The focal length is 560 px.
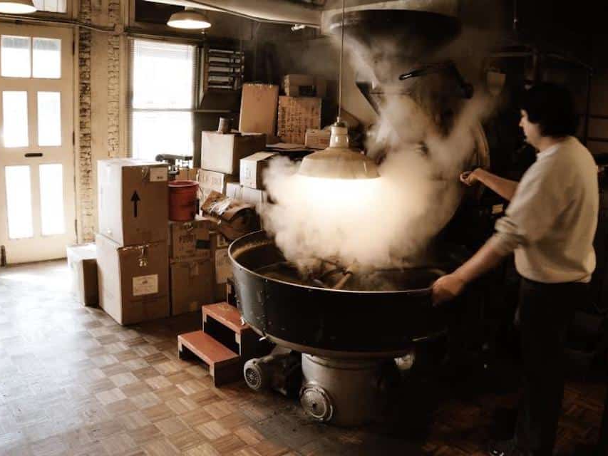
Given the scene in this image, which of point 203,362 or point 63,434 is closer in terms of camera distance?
point 63,434

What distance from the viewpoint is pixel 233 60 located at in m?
6.76

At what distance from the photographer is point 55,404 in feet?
10.1

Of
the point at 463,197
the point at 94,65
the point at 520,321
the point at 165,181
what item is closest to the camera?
the point at 520,321

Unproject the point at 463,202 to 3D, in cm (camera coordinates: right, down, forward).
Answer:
(101, -16, 358)

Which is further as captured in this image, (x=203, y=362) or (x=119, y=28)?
(x=119, y=28)

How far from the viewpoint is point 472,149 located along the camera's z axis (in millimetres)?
3372

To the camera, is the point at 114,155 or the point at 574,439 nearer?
the point at 574,439

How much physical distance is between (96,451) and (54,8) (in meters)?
4.58

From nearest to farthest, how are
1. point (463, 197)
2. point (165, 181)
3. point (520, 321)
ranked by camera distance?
point (520, 321), point (463, 197), point (165, 181)

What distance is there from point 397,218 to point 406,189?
193 millimetres

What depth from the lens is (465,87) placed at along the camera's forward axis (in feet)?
10.8

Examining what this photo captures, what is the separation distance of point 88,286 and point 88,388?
57.5 inches

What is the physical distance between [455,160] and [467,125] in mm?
228

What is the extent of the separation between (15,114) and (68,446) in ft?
12.9

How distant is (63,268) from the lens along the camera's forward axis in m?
5.61

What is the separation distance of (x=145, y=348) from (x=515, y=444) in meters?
2.43

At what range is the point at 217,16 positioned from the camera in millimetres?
6613

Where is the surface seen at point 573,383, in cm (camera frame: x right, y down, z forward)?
(167, 97, 353)

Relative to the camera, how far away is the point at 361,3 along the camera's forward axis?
11.7 ft

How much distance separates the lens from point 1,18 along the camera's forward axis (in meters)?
5.14

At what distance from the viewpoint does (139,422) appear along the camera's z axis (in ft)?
9.67

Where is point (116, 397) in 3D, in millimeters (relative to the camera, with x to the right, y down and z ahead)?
(-1071, 971, 3181)
